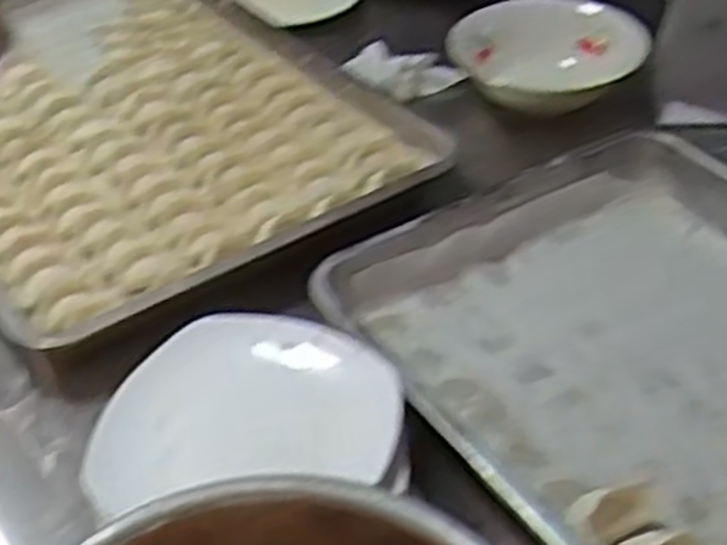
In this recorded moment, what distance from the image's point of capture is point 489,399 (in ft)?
2.265

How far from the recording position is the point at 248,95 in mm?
937

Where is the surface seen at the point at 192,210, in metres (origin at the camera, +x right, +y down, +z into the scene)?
(-0.138, -0.049, 0.810)

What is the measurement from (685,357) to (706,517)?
133 millimetres

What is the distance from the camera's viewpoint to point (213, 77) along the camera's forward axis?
96.3 cm

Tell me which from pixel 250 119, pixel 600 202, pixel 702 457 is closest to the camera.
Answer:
pixel 702 457

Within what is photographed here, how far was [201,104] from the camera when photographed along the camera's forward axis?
933mm

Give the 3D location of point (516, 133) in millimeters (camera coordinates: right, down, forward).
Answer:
(136, -125, 944)

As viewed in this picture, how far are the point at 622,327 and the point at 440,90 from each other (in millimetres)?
346

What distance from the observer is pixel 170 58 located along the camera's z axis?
3.287ft

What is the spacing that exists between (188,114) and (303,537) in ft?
1.534

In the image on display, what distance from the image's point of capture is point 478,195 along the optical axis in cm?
77.9

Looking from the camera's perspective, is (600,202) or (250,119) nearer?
(600,202)

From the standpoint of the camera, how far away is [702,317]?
0.734 m

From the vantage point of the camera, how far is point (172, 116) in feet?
3.020

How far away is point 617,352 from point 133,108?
0.490 metres

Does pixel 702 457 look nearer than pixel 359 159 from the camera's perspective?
Yes

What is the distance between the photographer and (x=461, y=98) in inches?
38.34

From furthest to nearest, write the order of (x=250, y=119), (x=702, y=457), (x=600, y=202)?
1. (x=250, y=119)
2. (x=600, y=202)
3. (x=702, y=457)

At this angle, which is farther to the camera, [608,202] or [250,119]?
[250,119]

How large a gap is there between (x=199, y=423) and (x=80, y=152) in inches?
14.27

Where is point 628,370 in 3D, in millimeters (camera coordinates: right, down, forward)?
(178, 67, 704)

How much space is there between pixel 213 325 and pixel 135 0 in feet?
1.877
